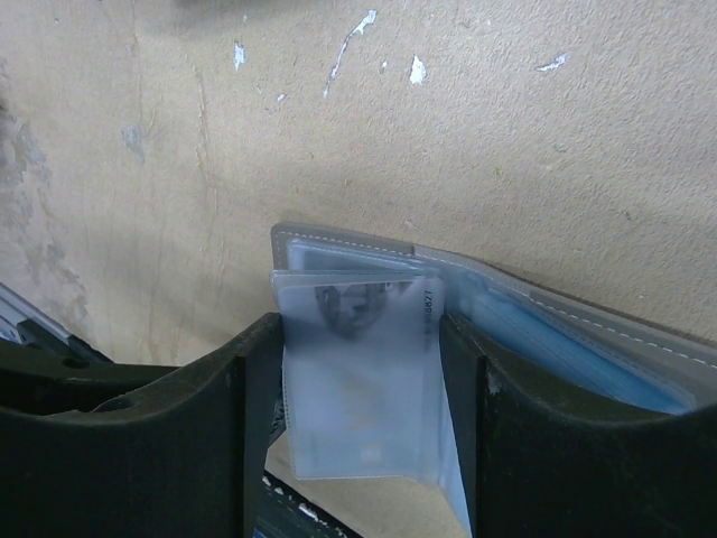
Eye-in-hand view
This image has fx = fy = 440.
Guess how far the spot at pixel <415, 313> is from the lens.
14.4 cm.
Guess how far the spot at pixel <103, 101> is from the lens.
21.0 cm.
Guess how far the spot at pixel <333, 118> is from the lens.
14.6 cm.
